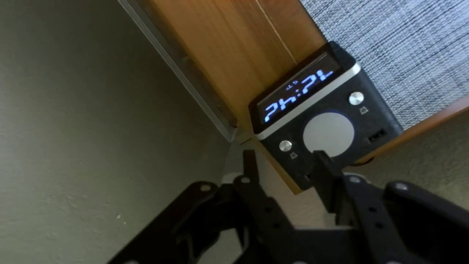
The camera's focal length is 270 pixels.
The estimated width of the clock located at column 322, row 110 is 10 cm.
